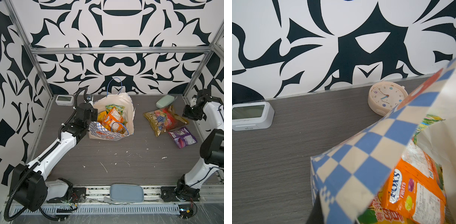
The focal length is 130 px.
- pixel (x=246, y=214) depth estimate (centimetres): 27.0
- pixel (x=282, y=212) → the round cream clock at (x=387, y=97) length (centimetres): 41.6
- depth of the round cream clock at (x=387, y=97) (centimetres): 44.0
- pixel (x=369, y=60) ↔ pixel (x=402, y=91) distance (centimetres): 15.7
- nearest to cam (pixel (x=330, y=201)|pixel (x=402, y=91)): pixel (x=330, y=201)
